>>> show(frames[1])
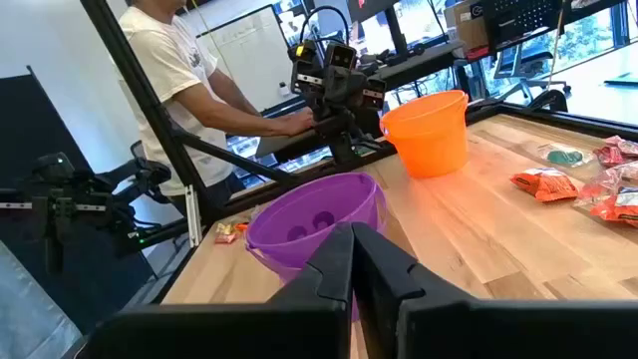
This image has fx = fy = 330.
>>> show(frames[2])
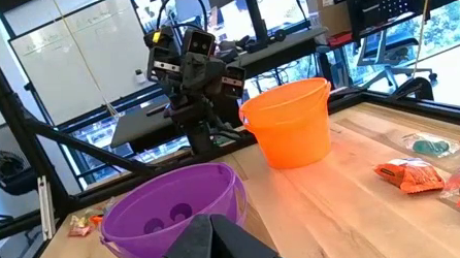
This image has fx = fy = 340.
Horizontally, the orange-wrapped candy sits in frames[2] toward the right.
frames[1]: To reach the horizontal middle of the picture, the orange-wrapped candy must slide left.
